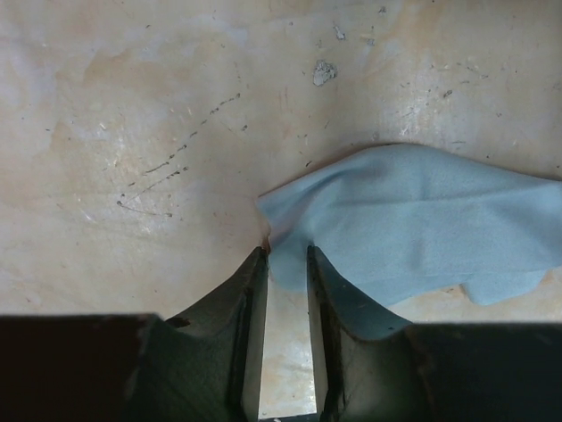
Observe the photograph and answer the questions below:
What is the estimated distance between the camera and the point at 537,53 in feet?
0.41

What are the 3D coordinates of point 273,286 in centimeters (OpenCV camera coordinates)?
(-0.3, 3.4, 15.8)

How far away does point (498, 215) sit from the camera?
0.456ft

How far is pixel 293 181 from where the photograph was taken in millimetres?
142

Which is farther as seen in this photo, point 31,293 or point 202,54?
point 31,293

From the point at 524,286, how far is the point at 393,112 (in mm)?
100

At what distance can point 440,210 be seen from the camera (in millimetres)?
140

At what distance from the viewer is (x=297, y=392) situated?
177mm

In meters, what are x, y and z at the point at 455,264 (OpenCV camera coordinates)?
(0.075, 0.023, 0.148)

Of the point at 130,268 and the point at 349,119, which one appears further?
the point at 130,268

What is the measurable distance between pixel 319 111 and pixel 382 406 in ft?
0.37

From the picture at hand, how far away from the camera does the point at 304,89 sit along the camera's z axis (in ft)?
0.43

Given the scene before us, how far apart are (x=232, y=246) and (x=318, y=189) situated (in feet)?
0.15

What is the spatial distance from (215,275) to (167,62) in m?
0.09

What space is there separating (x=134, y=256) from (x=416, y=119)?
5.14 inches

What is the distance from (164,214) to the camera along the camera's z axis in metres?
0.15

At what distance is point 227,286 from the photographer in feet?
0.33

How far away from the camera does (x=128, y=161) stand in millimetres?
140

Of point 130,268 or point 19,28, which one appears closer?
point 19,28

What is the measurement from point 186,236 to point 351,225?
7.0 cm

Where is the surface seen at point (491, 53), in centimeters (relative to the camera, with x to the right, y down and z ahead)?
(7.8, -5.8, 12.6)
